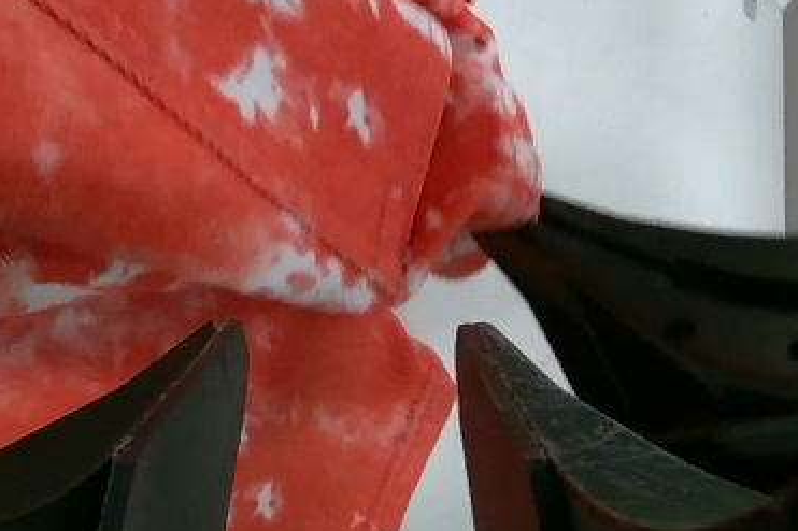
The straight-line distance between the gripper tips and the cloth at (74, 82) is 0.067 m.
